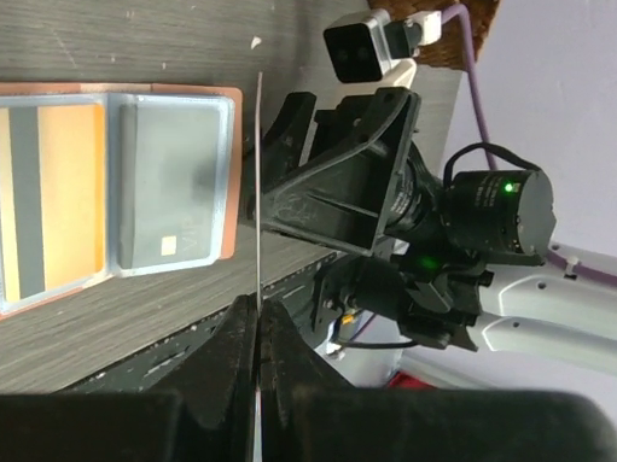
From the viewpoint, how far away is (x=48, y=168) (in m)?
0.219

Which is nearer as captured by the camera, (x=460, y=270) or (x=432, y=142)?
(x=460, y=270)

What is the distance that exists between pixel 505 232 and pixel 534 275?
0.267 feet

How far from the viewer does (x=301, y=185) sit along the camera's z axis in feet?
0.916

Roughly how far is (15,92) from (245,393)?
18.6cm

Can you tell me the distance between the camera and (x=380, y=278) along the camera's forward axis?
1.868 feet

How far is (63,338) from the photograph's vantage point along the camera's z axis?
264mm

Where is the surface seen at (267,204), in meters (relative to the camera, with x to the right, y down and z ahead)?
(-0.021, -0.014, 0.267)

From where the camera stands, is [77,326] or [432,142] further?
[432,142]

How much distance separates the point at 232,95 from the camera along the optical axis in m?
0.325

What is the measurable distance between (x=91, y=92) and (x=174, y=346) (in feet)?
0.614

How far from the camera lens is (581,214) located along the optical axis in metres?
0.757

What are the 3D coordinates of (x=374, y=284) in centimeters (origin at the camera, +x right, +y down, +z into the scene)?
(7.0, 5.7, 57.0)

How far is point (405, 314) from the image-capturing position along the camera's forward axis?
1.795 feet

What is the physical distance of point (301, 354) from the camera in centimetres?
9.6

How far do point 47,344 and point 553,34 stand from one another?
28.55 inches

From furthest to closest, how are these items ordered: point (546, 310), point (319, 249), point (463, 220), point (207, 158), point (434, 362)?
point (434, 362), point (319, 249), point (546, 310), point (463, 220), point (207, 158)

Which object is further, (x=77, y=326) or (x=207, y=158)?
(x=207, y=158)

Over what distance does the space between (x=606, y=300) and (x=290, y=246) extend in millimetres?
240

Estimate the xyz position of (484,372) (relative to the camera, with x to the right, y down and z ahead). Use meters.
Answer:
(0.281, 0.227, 0.855)

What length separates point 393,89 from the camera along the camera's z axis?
0.308 metres

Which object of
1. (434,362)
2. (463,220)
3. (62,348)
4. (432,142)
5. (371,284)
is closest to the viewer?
(62,348)

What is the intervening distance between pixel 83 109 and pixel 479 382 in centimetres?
79.6
